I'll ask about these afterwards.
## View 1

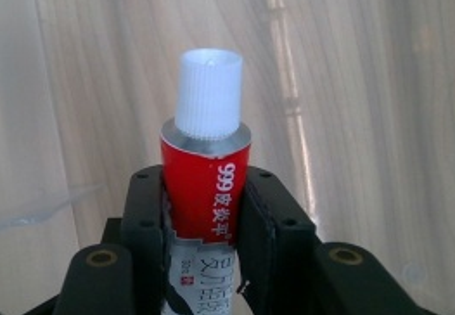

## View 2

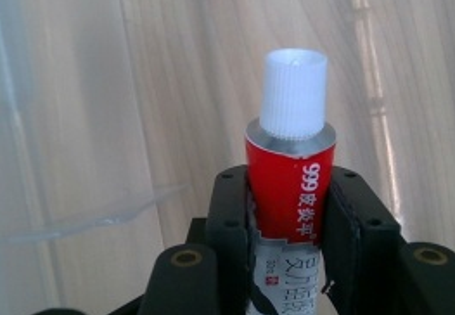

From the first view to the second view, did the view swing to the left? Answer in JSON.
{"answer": "yes"}
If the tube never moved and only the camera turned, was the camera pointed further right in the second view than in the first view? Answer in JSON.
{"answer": "no"}
